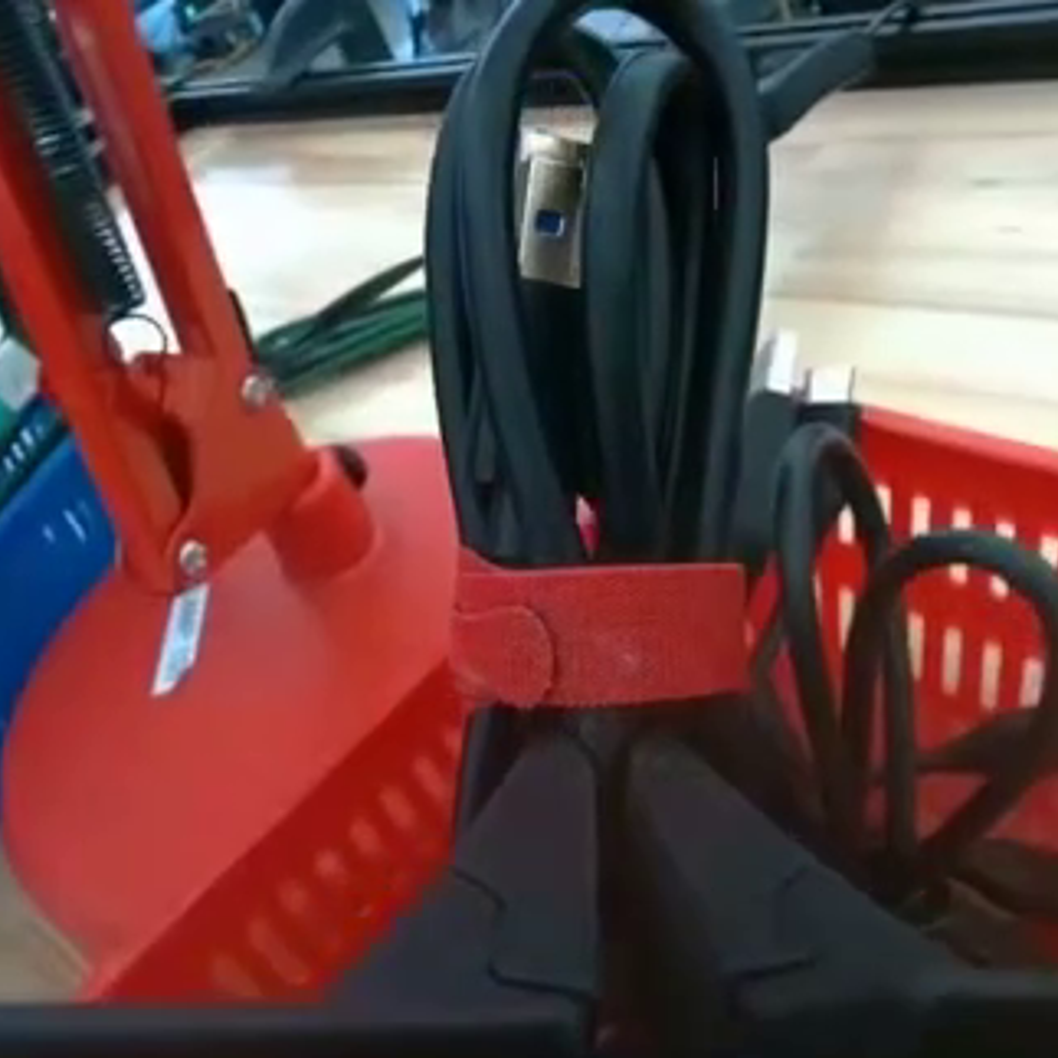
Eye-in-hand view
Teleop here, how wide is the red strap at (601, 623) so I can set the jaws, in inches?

0.5 inches

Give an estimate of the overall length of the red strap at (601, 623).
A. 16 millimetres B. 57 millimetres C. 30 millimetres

C

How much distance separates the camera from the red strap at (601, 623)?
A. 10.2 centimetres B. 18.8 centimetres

A

